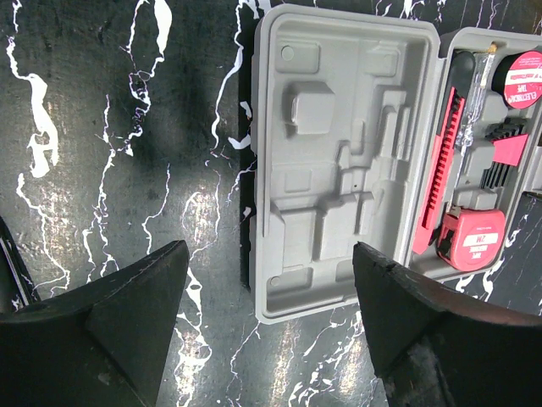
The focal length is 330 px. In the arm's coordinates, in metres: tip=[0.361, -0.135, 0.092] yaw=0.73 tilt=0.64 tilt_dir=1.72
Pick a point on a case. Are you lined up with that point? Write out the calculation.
Case: pixel (349, 84)
Going straight down, the gripper lands at: (223, 197)
Gap right in the image ≈ 0.085 m
Gap up in the image ≈ 0.072 m
Image right, in the arm's axes = (cos(yaw), sin(yaw)) = (cos(0.73), sin(0.73)) = (0.745, 0.667)
Image up, in the arm's axes = (-sin(yaw), cos(yaw)) = (-0.667, 0.745)
Move = gap right × image right + gap up × image up = 0.085 × (0.745, 0.667) + 0.072 × (-0.667, 0.745) = (0.015, 0.110) m
Target = tip + move = (0.361, -0.135) + (0.015, 0.110) = (0.376, -0.025) m
Length of the move = √(0.015² + 0.110²) = 0.111 m
Lined up (within 0.02 m)? 0.111 ≥ 0.02, so no
